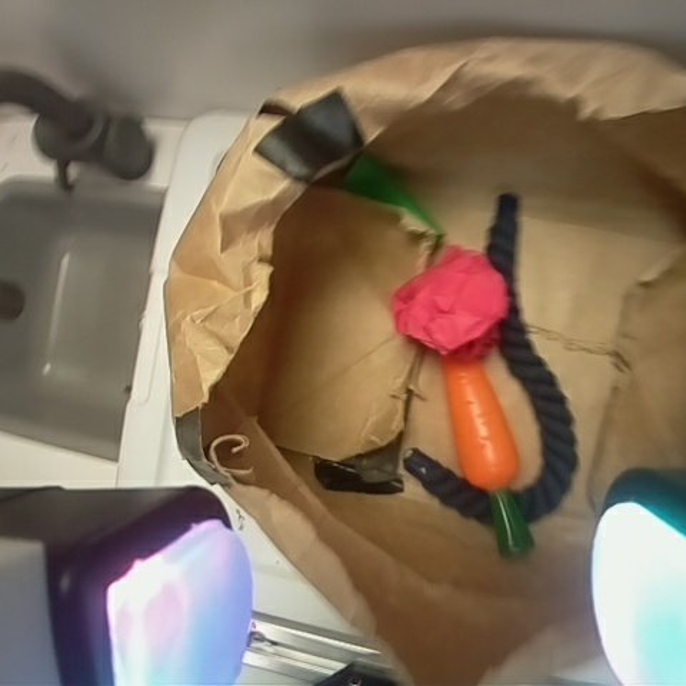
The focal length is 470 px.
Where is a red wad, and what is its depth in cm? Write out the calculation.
Pixel: (453, 303)
Edges: (430, 347), (481, 253)
Size in pixels = √((481 − 430)² + (347 − 253)²) = 107 px
Physical size ≈ 4.8 cm
Depth = focal length × physical size ÷ size in pixels = 470 × 4.8 ÷ 107 = 21.1 cm
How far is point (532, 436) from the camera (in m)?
0.243
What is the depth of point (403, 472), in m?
0.245
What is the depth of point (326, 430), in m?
0.254
